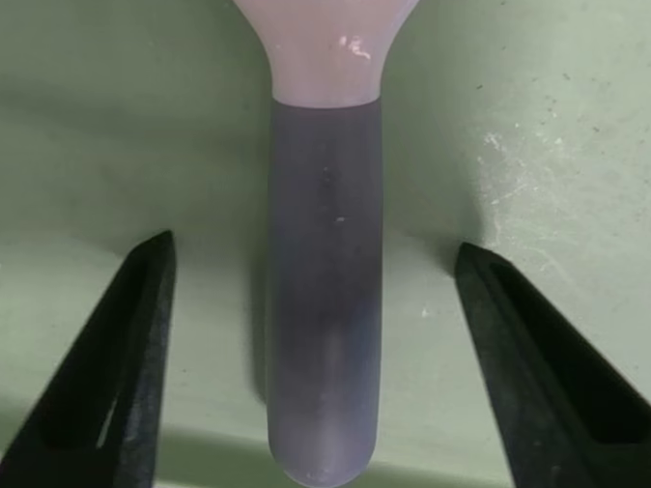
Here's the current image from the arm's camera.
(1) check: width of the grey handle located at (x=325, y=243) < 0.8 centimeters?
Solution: nope
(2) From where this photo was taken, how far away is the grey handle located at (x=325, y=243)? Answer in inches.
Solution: 4.2 inches
